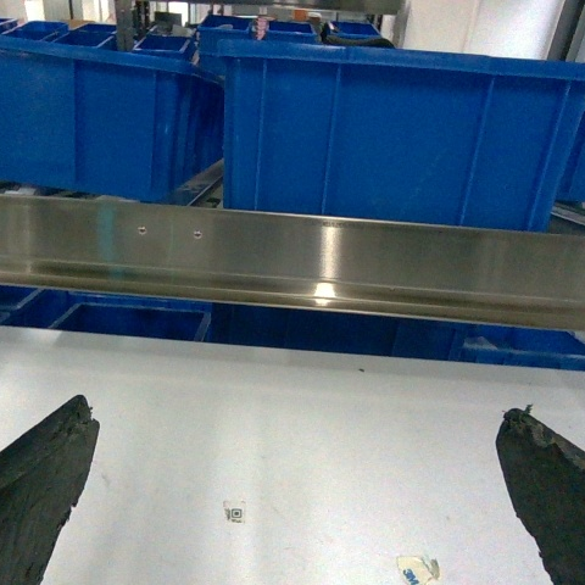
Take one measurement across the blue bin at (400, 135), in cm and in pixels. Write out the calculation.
Actual size ≈ 31.9 cm
Edge pixels: (226, 123), (569, 148)
Size in the image = sqrt((569 - 226)^2 + (148 - 123)^2) = 344 px
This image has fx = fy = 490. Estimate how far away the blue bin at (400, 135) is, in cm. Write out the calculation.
Distance from the camera = focal length * actual size / size in the image = 490 * 31.9 / 344 = 45.4 cm
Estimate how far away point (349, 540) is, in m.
0.38
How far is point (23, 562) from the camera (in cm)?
7.8
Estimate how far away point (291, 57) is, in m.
0.42
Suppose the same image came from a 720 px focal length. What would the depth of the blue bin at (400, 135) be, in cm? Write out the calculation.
Distance from the camera = focal length * actual size / size in the image = 720 * 31.9 / 344 = 66.8 cm
